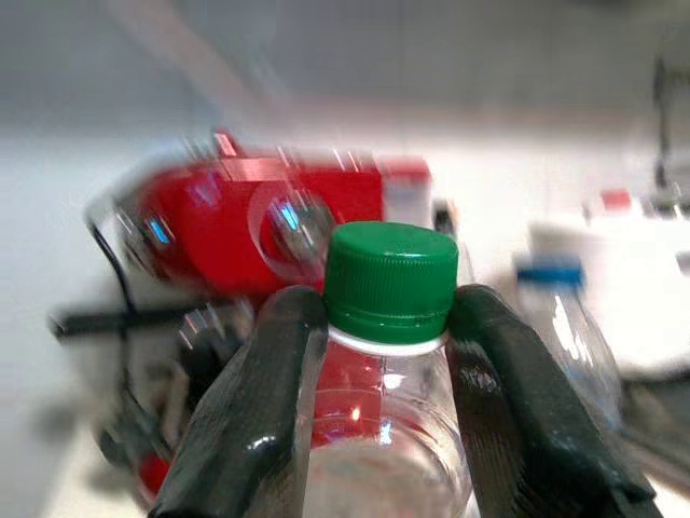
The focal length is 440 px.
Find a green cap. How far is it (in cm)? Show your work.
Position in the image: (390, 280)
Endpoints: (327, 276), (453, 290)
Size in pixels = √((453 - 327)² + (290 - 276)²) = 127 px
True size ≈ 2.6 cm
Depth = focal length × true size / size in pixels = 440 × 2.6 / 127 = 9.0 cm
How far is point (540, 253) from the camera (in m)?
0.56
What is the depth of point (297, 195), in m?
0.32
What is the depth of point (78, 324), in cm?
38.1
